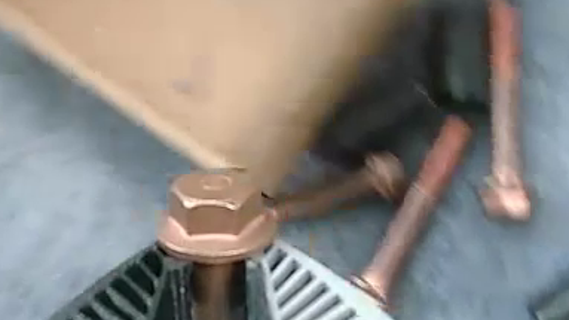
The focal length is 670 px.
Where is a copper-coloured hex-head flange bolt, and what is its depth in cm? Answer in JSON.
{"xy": [381, 176], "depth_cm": 23.0}
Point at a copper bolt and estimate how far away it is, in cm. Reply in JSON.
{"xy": [507, 201], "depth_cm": 21.5}
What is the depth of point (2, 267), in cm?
28.3
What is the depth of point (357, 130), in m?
0.233
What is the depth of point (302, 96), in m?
0.253
